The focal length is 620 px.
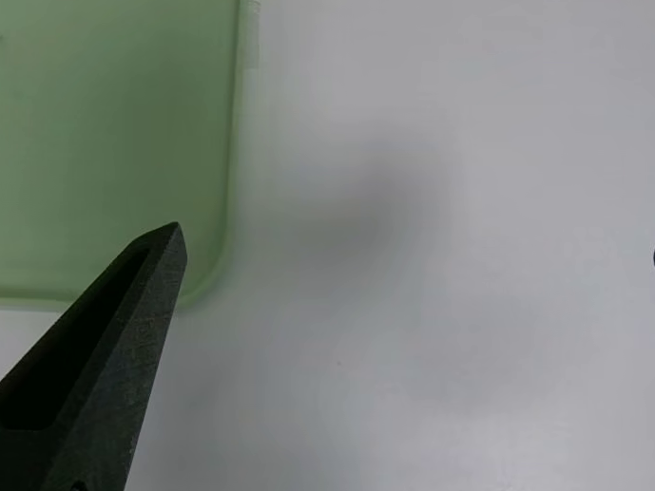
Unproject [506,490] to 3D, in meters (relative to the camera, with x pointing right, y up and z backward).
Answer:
(0.077, -0.106, -0.257)

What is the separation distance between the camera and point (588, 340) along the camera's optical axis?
10.31 inches

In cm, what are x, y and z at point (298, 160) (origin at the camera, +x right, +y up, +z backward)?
(-1.2, 3.7, -27.5)

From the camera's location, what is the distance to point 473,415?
26.1cm

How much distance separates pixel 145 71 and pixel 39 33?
50mm

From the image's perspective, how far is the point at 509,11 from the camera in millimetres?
278

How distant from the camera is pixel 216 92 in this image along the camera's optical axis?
0.277 m

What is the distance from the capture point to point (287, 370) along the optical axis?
26.6 centimetres

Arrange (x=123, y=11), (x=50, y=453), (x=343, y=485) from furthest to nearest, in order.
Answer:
1. (x=123, y=11)
2. (x=343, y=485)
3. (x=50, y=453)

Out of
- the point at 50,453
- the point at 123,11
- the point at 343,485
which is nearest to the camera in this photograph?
the point at 50,453

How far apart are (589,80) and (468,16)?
0.062 m

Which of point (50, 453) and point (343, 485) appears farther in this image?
point (343, 485)

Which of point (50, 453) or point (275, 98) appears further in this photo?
point (275, 98)

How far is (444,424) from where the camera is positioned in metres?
0.261

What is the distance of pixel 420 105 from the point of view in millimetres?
275

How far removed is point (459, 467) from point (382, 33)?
194mm

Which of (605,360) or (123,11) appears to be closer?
(605,360)

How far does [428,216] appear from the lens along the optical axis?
270mm

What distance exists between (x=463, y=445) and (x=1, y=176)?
23.2 cm

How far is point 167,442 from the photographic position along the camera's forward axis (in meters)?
0.265

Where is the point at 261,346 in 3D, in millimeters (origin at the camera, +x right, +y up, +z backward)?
(-28, -44, -267)

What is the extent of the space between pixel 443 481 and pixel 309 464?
0.190 feet

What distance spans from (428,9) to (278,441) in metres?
0.202
